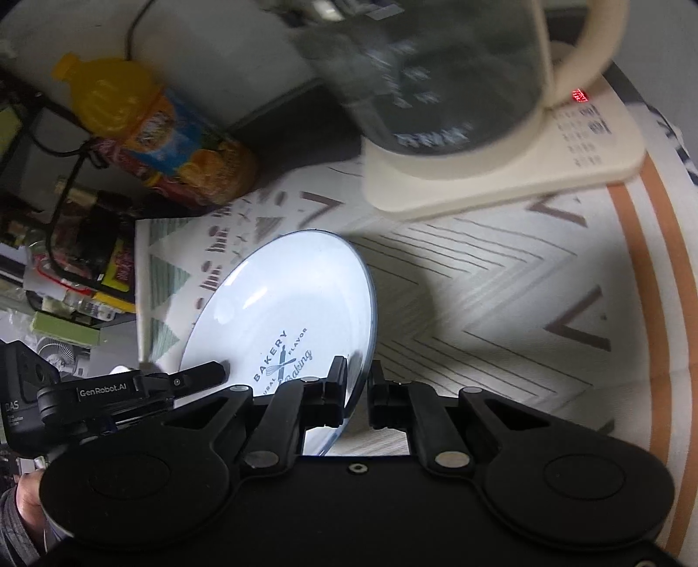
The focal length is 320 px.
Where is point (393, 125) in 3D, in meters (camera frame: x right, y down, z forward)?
(0.021, -0.091, 0.166)

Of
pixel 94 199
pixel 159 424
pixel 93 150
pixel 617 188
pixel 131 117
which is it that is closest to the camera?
pixel 159 424

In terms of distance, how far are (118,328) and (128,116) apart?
16.31 inches

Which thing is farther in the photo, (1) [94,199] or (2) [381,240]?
(1) [94,199]

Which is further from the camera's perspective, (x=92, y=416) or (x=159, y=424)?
(x=92, y=416)

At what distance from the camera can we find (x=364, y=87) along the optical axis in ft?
0.47

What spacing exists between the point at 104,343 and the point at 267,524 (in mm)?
688

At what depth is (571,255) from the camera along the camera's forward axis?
172 mm

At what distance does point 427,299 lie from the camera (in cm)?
21.2

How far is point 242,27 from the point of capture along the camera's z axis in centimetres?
22.7

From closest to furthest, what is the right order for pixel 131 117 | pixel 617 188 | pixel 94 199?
pixel 617 188 → pixel 131 117 → pixel 94 199

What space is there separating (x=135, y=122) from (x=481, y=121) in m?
0.30

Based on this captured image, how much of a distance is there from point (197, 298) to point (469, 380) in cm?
30.4

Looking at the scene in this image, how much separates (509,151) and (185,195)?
0.38 m

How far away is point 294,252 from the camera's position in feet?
0.65

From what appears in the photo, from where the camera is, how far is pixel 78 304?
414 mm

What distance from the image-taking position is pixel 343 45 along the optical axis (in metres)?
0.12

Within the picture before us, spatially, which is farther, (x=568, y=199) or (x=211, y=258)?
(x=211, y=258)

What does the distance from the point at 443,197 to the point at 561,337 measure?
11.7 centimetres

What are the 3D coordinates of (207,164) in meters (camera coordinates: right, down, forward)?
(-0.162, -0.133, 0.309)

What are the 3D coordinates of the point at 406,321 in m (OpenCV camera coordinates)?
(0.033, 0.023, 0.215)

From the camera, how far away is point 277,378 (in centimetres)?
18.5

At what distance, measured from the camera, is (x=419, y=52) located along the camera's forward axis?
0.11m
